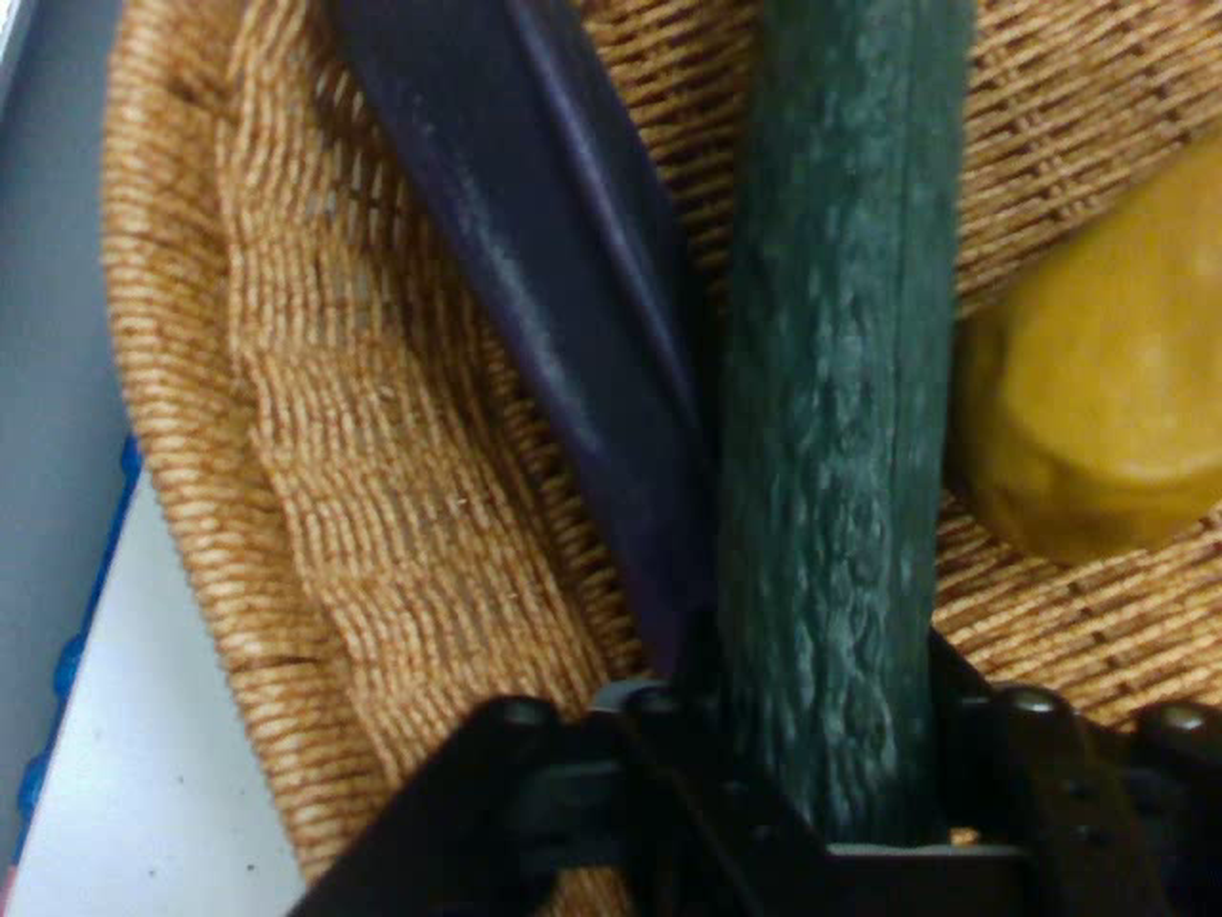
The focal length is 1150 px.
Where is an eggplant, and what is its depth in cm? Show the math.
Location: (552, 285)
Edges: (505, 336), (680, 247)
Span in pixels = √((680 - 505)² + (336 - 247)²) = 196 px
Actual span ≈ 3.4 cm
Distance = focal length × actual span / span in pixels = 1150 × 3.4 / 196 = 19.9 cm
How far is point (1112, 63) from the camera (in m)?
0.232
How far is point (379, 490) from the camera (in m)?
0.222
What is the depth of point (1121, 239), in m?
0.182
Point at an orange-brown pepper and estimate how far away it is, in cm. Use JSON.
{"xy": [1108, 383], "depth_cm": 17.6}
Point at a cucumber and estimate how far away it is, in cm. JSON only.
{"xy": [839, 421], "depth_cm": 14.6}
